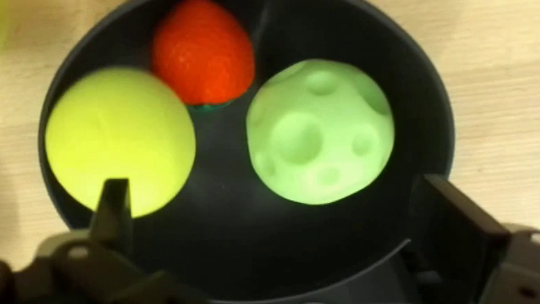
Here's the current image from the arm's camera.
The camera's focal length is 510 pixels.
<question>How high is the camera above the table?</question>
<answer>226 millimetres.</answer>
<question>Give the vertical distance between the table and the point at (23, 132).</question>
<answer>0 millimetres.</answer>
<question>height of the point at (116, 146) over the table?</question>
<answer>76 millimetres.</answer>
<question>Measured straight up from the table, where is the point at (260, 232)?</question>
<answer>27 millimetres.</answer>
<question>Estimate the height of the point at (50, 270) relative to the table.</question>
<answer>160 millimetres.</answer>
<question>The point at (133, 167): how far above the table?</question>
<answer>78 millimetres.</answer>
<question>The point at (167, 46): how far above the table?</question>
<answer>37 millimetres.</answer>
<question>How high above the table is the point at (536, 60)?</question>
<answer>0 millimetres.</answer>
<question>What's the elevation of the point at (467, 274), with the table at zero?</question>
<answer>142 millimetres.</answer>
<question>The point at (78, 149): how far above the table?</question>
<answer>76 millimetres.</answer>
